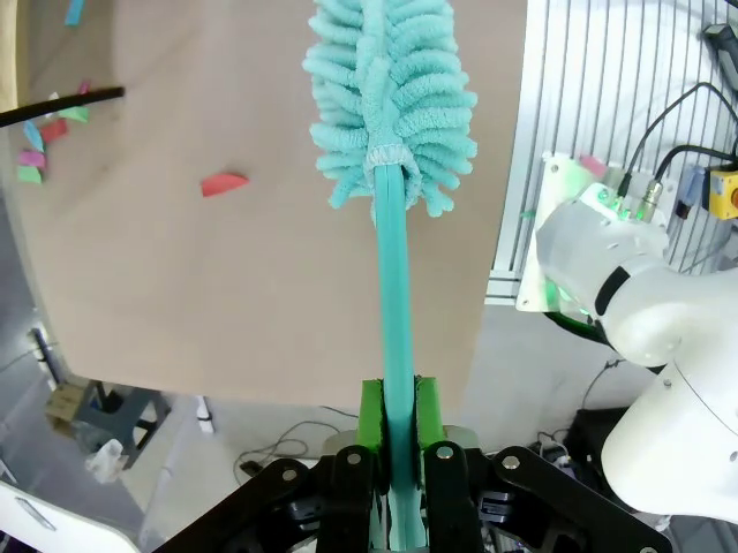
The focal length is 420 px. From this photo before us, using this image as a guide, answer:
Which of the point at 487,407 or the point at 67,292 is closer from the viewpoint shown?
the point at 67,292

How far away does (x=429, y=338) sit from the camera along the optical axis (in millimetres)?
486

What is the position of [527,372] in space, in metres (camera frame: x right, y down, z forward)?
(0.630, 0.367, 1.620)

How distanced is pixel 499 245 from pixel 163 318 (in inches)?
18.31

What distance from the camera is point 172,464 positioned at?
1388mm

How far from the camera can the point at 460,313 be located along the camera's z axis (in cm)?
47.0

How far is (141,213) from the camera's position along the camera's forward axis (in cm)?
41.1

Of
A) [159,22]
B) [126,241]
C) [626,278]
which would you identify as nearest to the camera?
[159,22]

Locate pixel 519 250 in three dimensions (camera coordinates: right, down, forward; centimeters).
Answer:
(21.0, -4.8, 58.0)

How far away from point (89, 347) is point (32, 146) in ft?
0.96

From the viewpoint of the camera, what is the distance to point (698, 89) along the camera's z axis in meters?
0.45

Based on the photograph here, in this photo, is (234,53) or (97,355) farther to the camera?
(97,355)

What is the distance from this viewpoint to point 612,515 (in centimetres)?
7.3

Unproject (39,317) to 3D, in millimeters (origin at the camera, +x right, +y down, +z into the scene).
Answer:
(-1647, 167, 1589)

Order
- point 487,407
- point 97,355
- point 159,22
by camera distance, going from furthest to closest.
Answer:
point 487,407
point 97,355
point 159,22

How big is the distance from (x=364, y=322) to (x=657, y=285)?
318 millimetres

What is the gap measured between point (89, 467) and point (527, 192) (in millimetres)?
1768

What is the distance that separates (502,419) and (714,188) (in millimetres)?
1469

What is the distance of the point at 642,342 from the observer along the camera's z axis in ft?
1.15

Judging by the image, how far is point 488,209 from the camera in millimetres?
410

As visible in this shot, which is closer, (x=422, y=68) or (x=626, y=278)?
(x=422, y=68)

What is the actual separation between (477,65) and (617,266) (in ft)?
0.83

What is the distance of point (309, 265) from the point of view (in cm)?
44.1
